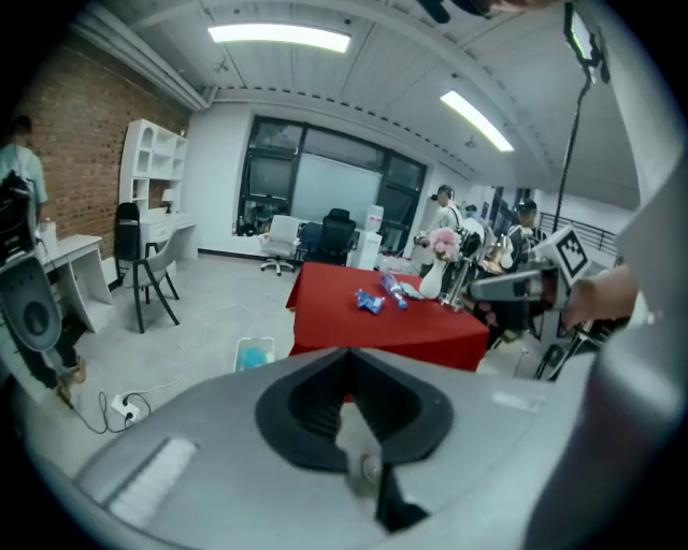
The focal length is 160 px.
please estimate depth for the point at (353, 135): Approximately 2.62 m.
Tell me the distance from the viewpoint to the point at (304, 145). Approximately 2.53 m.
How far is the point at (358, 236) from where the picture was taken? Approximately 3.23 m.
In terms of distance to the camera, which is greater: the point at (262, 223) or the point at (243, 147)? The point at (262, 223).
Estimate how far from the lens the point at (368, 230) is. Approximately 2.81 m.
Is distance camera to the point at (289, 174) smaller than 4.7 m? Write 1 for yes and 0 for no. 1
